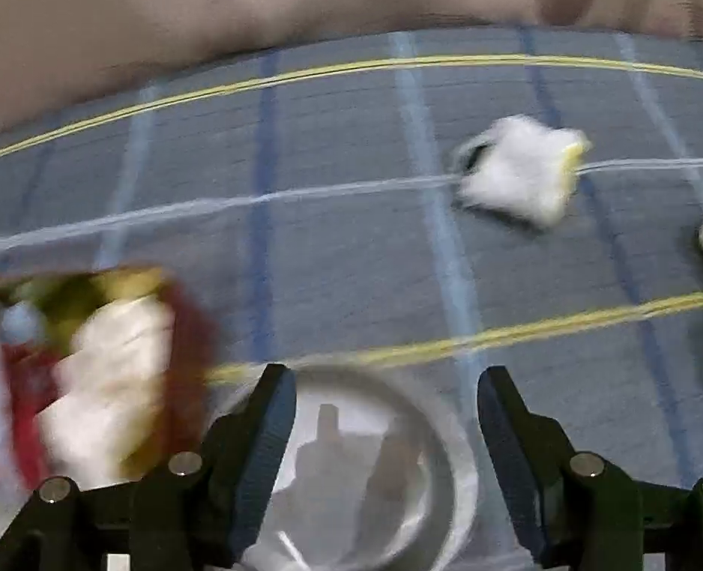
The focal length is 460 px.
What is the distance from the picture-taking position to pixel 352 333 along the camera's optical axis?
234 millimetres

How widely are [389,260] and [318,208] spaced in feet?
0.185

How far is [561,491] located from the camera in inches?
2.79

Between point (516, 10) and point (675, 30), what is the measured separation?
0.658 feet

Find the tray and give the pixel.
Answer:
(191, 326)

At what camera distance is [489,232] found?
258 millimetres

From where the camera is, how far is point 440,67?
32.3cm

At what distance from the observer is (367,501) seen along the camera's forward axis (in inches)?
7.19

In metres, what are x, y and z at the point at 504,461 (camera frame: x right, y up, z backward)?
(0.033, -0.039, -0.092)

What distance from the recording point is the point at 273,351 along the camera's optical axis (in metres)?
0.233

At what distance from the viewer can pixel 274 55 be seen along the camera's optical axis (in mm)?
337

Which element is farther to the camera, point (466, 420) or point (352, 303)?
point (352, 303)

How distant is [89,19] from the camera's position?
0.922 ft

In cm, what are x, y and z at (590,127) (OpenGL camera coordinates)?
(17.7, 11.6, -29.5)

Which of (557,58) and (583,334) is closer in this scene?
(583,334)

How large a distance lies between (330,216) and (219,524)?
217 millimetres

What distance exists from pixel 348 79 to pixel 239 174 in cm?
11.3

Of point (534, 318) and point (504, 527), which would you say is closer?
point (504, 527)
